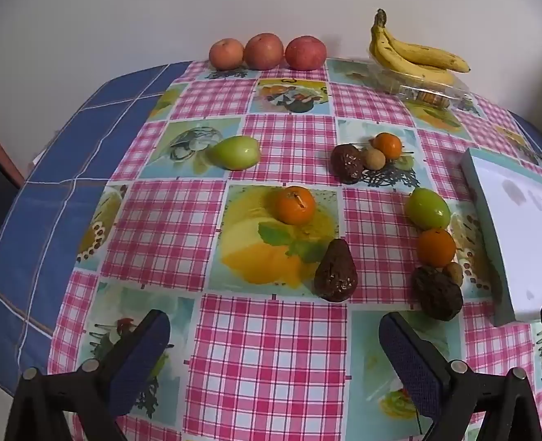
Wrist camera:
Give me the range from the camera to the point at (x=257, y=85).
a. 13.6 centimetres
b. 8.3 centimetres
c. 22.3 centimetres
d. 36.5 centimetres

d.

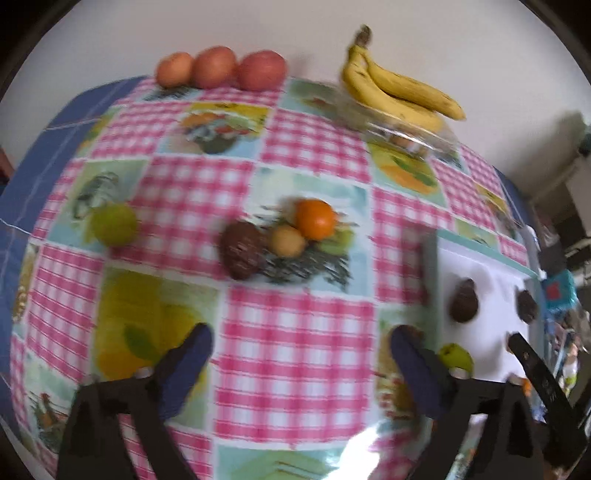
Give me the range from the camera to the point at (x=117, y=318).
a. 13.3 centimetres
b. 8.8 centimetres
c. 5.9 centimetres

a.

